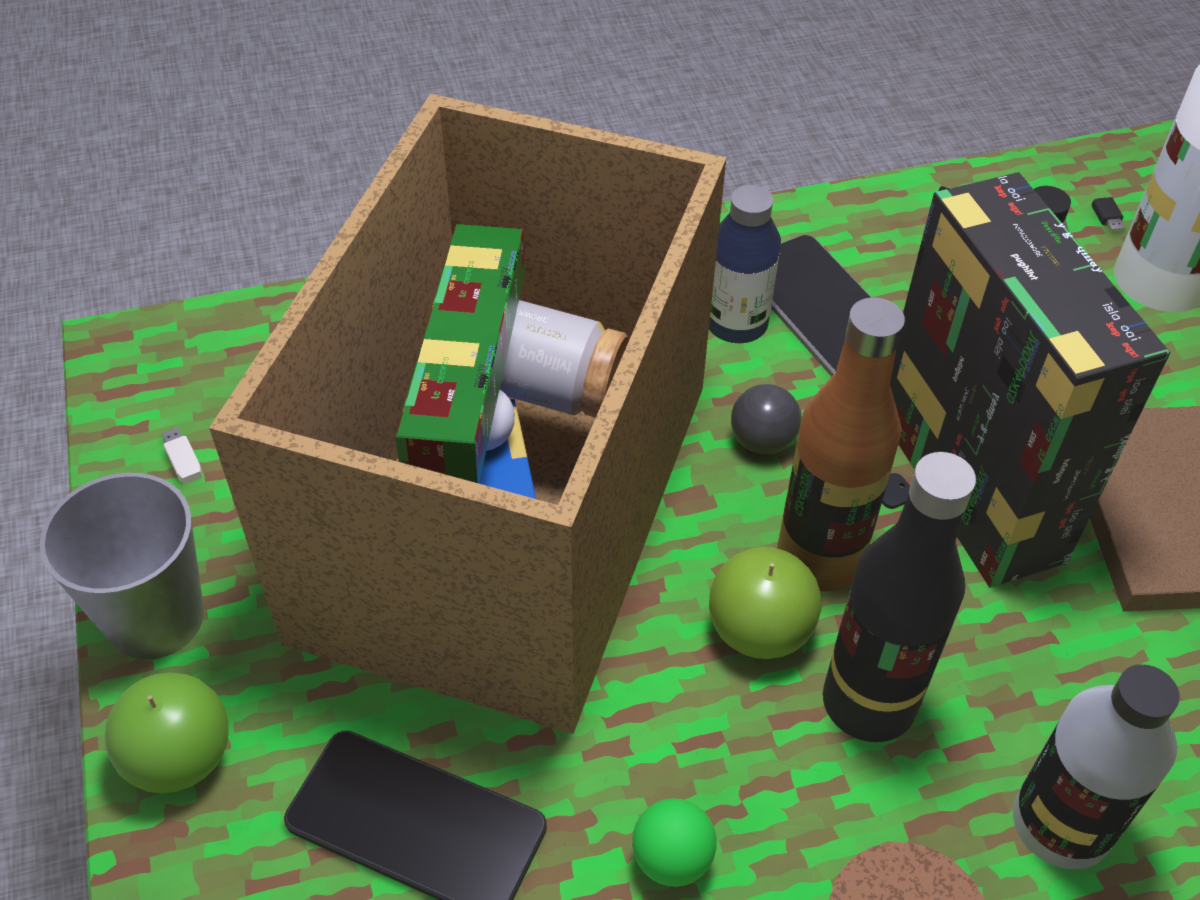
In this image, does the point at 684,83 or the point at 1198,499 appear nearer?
the point at 1198,499

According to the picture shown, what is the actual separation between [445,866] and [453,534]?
20.7 cm

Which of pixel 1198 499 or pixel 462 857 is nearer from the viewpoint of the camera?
pixel 462 857

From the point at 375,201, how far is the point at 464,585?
24.5 centimetres

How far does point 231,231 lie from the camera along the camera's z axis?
2.10 meters

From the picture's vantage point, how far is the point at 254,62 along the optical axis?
2.37 meters

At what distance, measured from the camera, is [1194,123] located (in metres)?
0.97

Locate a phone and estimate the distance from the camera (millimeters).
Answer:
[415,822], 803 millimeters

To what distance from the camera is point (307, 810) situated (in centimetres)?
80.7

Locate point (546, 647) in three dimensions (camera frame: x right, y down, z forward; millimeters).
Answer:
(-30, 112, 777)

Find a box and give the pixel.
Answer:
(1018, 372)

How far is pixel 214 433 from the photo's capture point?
2.355 feet

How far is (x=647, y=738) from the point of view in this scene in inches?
33.38

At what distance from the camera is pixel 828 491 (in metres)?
0.83

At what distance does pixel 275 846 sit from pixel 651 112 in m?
1.72

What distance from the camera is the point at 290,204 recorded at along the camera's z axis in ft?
7.04

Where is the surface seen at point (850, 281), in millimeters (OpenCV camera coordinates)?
(200, -134, 1091)

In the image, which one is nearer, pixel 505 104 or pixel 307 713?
pixel 307 713

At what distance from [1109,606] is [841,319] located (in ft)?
0.98
